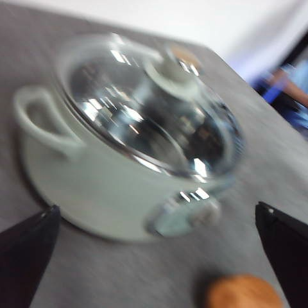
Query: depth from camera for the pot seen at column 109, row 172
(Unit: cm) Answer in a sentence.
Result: That's 25.2 cm.
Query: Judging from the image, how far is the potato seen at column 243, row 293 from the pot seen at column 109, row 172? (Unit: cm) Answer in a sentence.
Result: It comes to 20.3 cm.
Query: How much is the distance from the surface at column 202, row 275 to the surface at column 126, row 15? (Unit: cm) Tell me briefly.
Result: Just about 72.8 cm.
